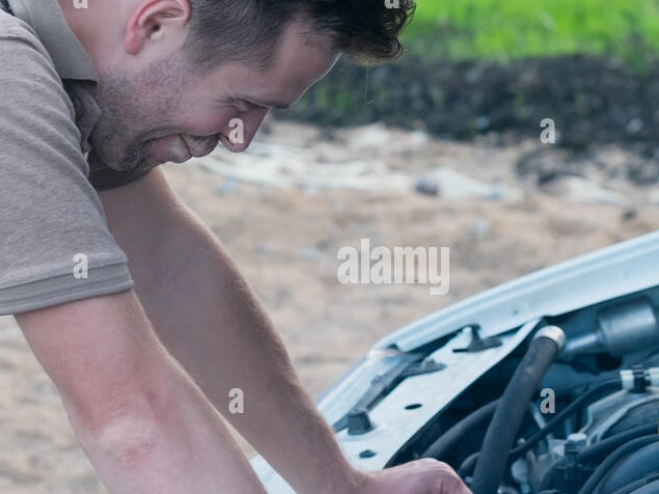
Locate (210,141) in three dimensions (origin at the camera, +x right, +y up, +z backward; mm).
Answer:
(-169, 149, -1936)

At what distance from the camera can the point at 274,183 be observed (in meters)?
6.71

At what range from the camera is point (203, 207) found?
6.42m

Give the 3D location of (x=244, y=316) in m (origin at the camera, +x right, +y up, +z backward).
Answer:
(-0.14, -0.12, -2.29)

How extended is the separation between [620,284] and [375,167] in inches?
159

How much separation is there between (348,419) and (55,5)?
1.14m

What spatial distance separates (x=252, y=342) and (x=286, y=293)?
3.34 m

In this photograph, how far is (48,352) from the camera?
1.57m

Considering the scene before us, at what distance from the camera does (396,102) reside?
24.7ft

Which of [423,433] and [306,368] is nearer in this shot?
[423,433]

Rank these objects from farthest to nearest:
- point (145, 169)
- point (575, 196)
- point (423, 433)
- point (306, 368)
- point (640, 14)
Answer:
point (640, 14) > point (575, 196) > point (306, 368) > point (423, 433) > point (145, 169)

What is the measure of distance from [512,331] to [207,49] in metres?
1.24

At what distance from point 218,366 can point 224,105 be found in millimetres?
576

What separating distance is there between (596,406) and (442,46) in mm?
5658

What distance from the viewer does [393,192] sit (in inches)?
255

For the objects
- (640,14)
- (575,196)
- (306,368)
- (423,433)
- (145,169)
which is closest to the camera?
(145,169)

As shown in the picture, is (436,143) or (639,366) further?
(436,143)

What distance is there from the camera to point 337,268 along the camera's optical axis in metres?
5.81

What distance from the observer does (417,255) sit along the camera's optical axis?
19.3 feet

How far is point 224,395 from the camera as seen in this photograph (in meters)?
2.26

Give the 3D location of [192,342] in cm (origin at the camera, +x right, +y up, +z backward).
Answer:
(-23, -16, -227)

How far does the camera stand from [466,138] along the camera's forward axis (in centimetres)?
708

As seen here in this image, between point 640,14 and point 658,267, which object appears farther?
point 640,14
